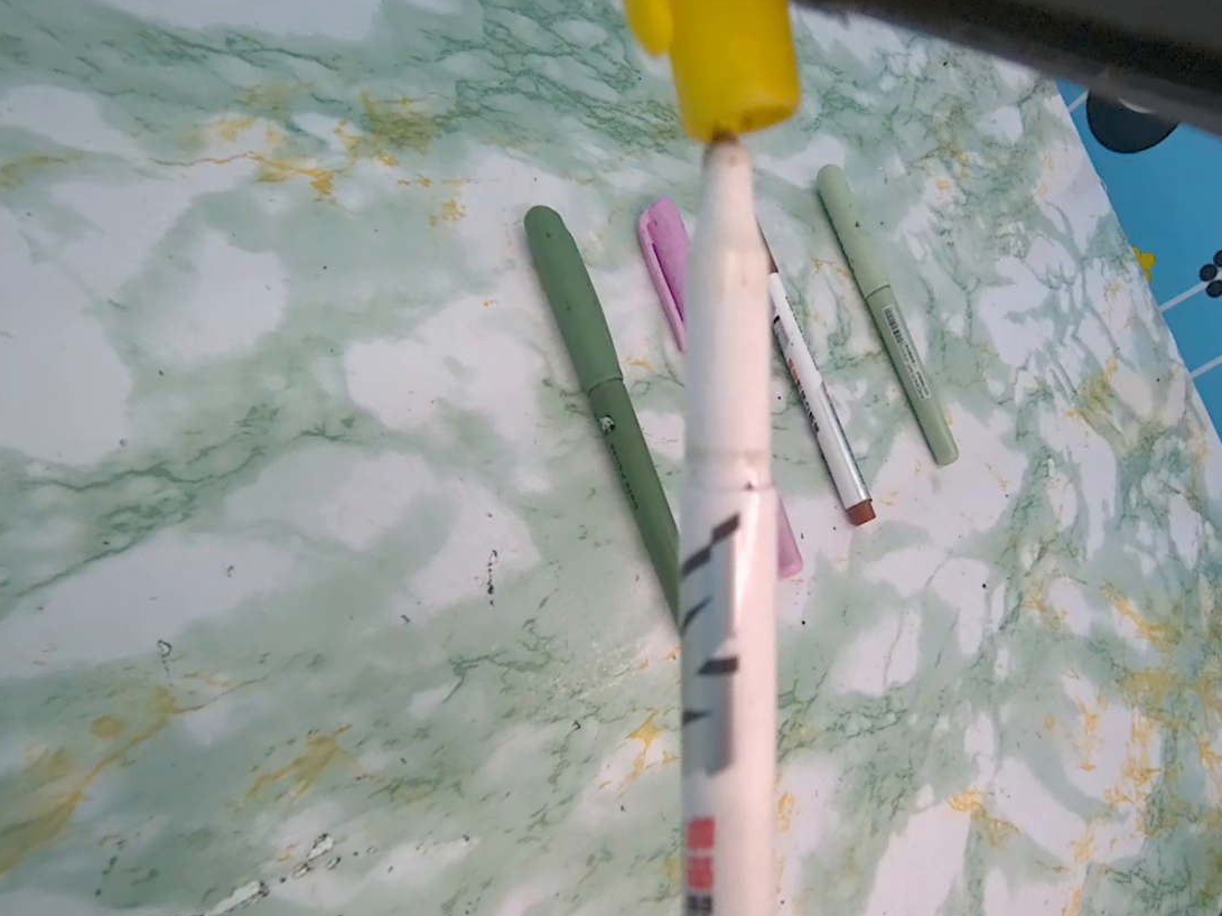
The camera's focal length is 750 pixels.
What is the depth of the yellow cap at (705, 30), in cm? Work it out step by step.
Actual size ≈ 1.2 cm
Edges: (640, 41), (788, 16)
Size in the image = √((788 - 640)² + (41 - 16)²) = 150 px
Depth = focal length · actual size / size in the image = 750 · 1.2 / 150 = 6.0 cm
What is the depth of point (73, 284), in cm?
17.2
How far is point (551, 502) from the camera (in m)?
0.227
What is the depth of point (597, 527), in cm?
23.3
